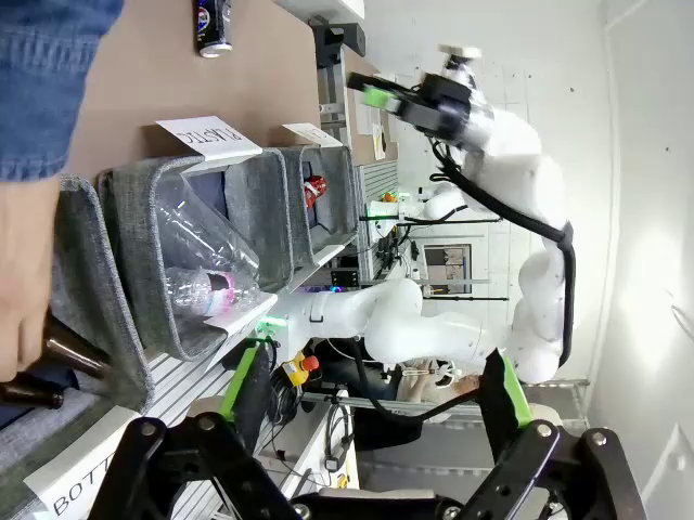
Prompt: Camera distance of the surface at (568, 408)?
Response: 323.2 centimetres.

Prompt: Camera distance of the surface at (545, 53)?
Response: 262.0 centimetres.

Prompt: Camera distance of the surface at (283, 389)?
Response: 104.4 centimetres.

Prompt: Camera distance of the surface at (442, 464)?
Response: 274.8 centimetres.

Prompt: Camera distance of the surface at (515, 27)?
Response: 264.2 centimetres.

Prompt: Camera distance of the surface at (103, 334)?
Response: 32.8 centimetres.

